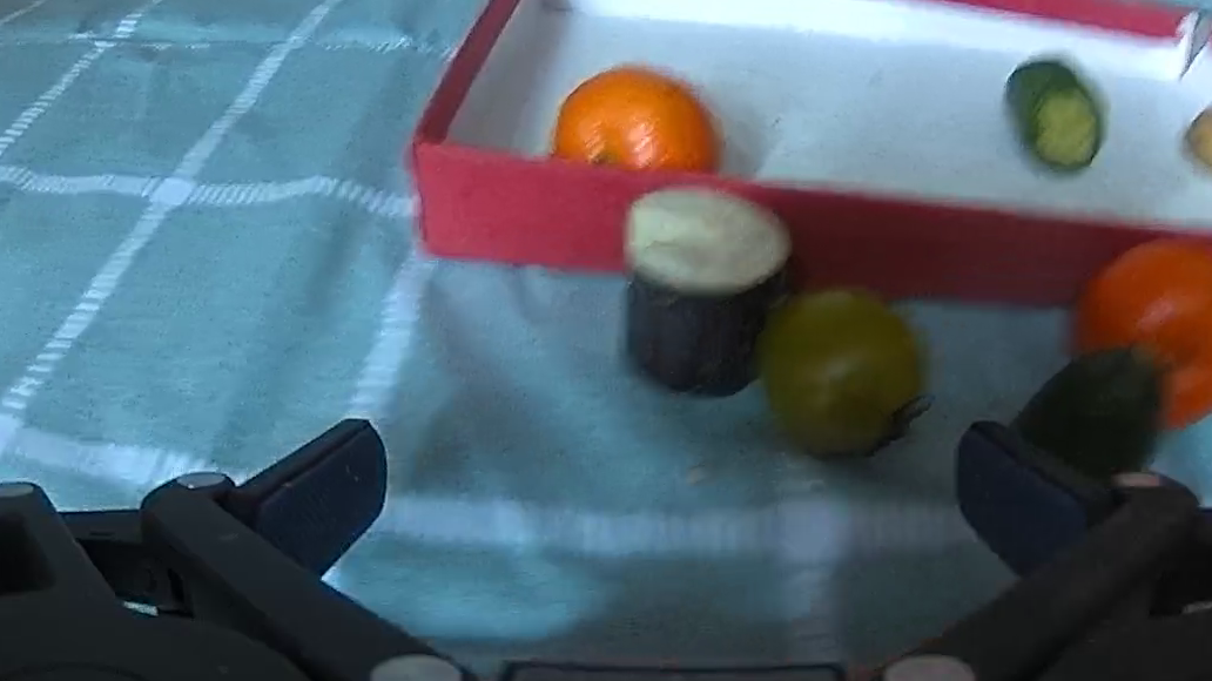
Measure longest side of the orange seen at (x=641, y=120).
Approx. 3.7 centimeters.
